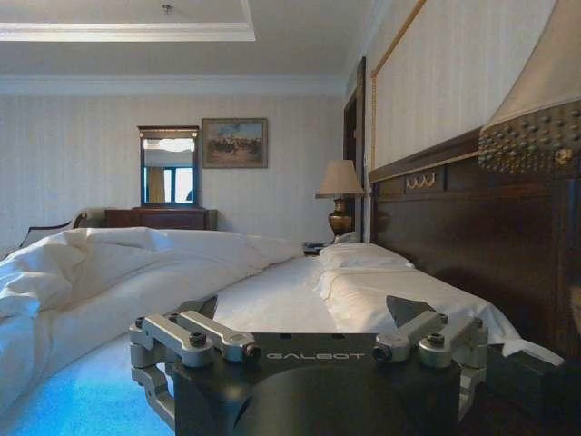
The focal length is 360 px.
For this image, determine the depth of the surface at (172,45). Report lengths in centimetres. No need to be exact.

I'd estimate 345 centimetres.

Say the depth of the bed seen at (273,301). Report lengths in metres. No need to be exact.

Its depth is about 1.36 metres.

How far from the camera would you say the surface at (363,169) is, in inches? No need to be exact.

Around 123 inches.

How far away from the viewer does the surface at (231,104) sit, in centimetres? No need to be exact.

The surface at (231,104) sits about 430 centimetres away.

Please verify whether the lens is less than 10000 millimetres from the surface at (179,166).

yes

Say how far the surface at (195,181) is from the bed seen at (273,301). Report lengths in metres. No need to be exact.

It's about 3.24 metres.

